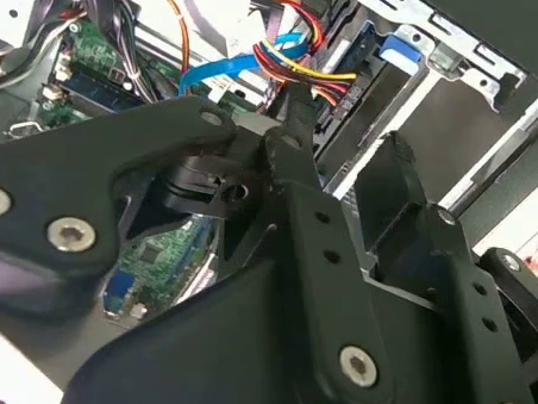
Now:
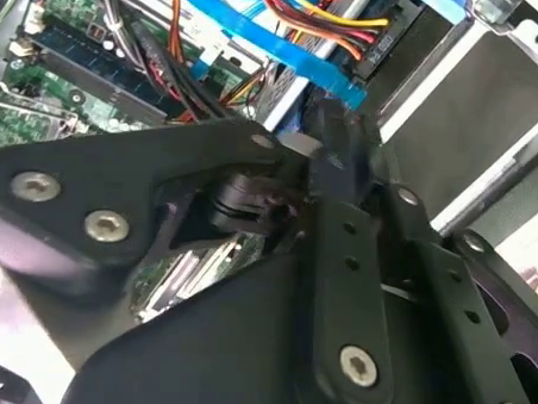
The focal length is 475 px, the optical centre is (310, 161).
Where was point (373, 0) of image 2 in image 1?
[346, 56]
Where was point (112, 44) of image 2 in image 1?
[131, 86]
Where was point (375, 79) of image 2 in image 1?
[350, 119]
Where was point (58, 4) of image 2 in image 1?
[83, 52]
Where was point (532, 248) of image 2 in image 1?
[524, 250]
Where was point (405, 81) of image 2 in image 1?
[377, 120]
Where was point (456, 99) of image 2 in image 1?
[435, 122]
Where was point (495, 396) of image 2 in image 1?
on the gripper
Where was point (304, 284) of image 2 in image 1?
on the gripper
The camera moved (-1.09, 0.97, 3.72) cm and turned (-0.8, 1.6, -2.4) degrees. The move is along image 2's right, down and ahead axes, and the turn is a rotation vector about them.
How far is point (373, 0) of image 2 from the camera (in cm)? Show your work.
In image 1: (346, 56)
Lens distortion: small
Corrected for the turn = (346, 56) rotated by (0.8, -1.6, 2.4) degrees = (337, 51)
Shift in y = 51 - 0 = 51 px
Pixels from centre = 51 - 161 = -110 px
Depth = (focal length * move down - pixels from centre * move ahead) / shift = (475 * 0.97 - (-110) * 3.72) / 51 = (460.75 - (-409.2)) / 51 = 869.95 / 51 = 17.1 cm
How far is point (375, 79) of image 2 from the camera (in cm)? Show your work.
In image 1: (350, 119)
Lens distortion: small
Corrected for the turn = (350, 119) rotated by (0.8, -1.6, 2.4) degrees = (339, 114)
Shift in x = 339 - 375 = -36 px
Pixels from centre = 339 - 310 = 29 px
Depth = (focal length * move right - pixels from centre * move ahead) / shift = (475 * (-1.09) - 29 * 3.72) / (-36) = (-517.75 - 107.88) / (-36) = -625.63 / (-36) = 17.4 cm
